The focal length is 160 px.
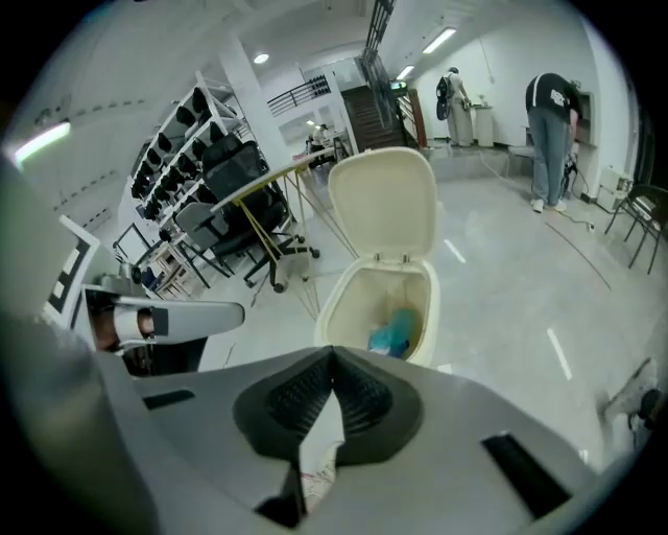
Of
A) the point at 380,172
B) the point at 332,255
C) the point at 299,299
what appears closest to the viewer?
the point at 380,172

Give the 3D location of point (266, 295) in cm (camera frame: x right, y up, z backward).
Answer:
(-51.7, -19.3, -108.9)

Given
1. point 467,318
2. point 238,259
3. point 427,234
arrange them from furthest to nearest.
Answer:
1. point 238,259
2. point 467,318
3. point 427,234

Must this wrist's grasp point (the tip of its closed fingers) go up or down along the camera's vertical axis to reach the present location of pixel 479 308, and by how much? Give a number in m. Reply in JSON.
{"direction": "down", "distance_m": 0.122}

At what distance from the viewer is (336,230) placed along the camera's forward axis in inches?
56.93

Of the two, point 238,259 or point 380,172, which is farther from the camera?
point 238,259

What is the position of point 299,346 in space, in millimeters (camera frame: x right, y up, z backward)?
(-188, -383, -721)

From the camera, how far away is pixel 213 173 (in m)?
0.931

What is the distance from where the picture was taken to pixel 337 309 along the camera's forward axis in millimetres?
333

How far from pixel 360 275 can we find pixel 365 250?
62mm

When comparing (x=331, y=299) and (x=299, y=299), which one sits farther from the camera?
(x=299, y=299)

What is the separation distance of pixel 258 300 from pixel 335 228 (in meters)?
0.936

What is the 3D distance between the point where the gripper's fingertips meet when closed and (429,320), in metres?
0.209

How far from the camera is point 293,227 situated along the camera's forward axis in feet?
6.031

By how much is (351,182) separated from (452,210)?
132.6 cm

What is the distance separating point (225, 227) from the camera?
1102mm

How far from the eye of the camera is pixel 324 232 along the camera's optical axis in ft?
4.914

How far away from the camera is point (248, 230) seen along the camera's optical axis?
861 mm

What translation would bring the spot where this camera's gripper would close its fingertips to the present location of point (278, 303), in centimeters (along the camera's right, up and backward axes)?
(-38.1, -17.5, -88.1)

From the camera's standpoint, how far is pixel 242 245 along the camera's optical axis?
2.766ft

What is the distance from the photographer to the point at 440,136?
3312 mm

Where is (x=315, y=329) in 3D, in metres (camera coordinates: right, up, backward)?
(-0.041, -0.118, -0.292)

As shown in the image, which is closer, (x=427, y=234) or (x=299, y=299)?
(x=427, y=234)

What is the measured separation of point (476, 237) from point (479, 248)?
0.369 feet

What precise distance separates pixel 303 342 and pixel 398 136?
168.96 inches

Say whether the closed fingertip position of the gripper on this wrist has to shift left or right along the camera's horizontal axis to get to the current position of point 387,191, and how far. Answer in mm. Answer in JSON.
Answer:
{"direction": "right", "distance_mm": 95}
